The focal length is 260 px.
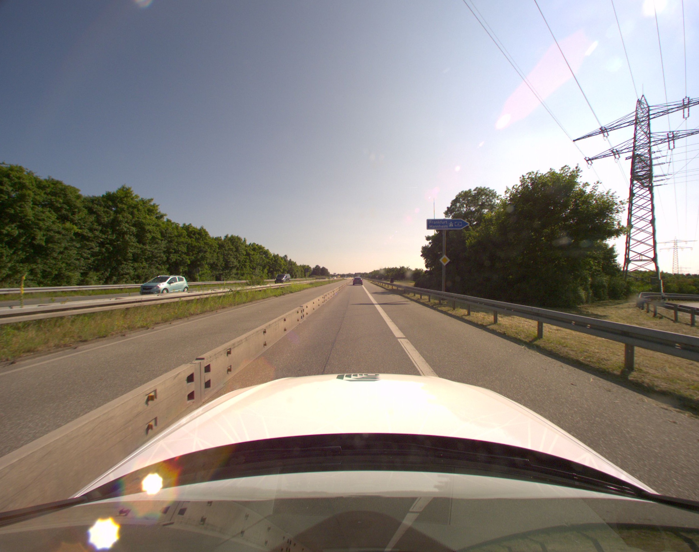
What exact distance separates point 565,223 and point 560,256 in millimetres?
2556

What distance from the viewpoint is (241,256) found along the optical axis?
52.9m

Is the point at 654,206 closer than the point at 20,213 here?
No

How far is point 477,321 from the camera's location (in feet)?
28.3

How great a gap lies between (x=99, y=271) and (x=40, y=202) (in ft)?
25.4

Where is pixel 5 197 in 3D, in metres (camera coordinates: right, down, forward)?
(-24.26, -5.25, 18.19)

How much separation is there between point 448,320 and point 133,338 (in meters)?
9.52

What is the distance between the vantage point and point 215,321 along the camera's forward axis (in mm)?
9776

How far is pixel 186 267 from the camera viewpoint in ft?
127

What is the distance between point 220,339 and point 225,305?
22.7ft

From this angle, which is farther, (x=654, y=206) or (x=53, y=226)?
(x=654, y=206)

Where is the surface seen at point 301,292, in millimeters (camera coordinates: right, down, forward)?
(-5586, 1877, 27889)

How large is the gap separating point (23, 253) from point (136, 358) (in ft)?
80.1

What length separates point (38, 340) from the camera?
18.1ft

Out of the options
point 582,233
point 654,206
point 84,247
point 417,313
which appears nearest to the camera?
point 417,313

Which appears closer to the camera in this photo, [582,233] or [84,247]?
[582,233]

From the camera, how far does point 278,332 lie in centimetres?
630

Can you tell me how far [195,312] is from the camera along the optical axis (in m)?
11.0

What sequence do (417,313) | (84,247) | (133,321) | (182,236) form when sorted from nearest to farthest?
(133,321), (417,313), (84,247), (182,236)

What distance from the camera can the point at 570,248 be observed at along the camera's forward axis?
1835 centimetres

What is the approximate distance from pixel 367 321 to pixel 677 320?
50.6 feet

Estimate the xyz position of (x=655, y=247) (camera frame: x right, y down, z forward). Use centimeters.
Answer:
(4799, -425, 4167)

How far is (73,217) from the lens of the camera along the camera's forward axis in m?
25.5
